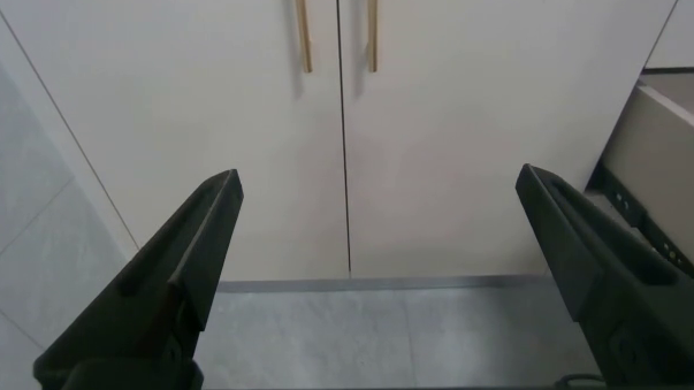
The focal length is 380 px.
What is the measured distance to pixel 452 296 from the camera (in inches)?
33.14

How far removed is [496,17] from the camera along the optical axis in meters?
0.437

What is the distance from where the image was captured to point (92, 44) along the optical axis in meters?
0.462

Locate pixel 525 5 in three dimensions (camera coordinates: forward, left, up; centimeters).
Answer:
(42.8, -20.3, 21.7)

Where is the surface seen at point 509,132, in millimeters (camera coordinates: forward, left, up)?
(541, -233, 89)

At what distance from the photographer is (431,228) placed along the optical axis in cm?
67.0

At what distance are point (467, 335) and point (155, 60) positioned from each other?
734 mm

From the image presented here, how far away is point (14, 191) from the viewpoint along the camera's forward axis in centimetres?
49.9

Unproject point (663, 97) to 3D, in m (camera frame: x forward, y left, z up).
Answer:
(0.488, -0.415, 0.128)

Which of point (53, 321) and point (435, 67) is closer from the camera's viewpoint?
point (435, 67)

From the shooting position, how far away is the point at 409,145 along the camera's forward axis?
21.88 inches

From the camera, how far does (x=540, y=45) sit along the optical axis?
0.458 meters

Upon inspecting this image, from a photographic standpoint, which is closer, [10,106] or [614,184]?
[10,106]

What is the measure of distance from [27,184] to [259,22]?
0.387 m

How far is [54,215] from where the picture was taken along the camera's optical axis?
0.561m

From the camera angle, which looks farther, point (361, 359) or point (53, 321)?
point (361, 359)

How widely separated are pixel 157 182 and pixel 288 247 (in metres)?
0.246

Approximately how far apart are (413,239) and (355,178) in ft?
0.587

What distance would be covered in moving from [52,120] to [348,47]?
424mm

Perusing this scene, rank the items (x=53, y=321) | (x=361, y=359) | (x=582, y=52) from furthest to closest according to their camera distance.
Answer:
(x=361, y=359) > (x=53, y=321) > (x=582, y=52)

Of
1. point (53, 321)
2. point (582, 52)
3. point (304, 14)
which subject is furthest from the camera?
point (53, 321)

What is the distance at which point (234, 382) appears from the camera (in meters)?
0.719

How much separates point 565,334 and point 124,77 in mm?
906
